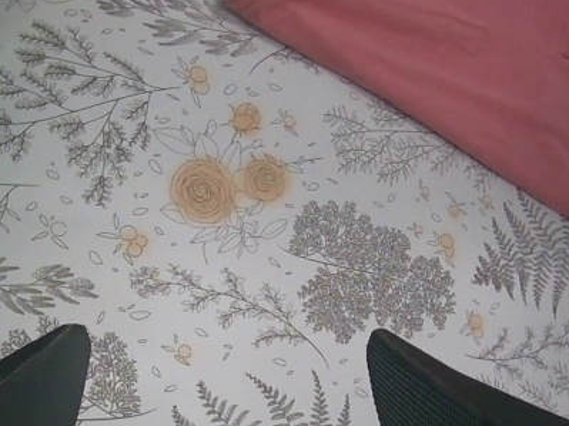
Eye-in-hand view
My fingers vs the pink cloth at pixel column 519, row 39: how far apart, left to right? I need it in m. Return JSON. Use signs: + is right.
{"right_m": 0.225}
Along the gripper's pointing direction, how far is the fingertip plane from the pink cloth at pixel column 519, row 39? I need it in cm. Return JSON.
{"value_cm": 33.3}
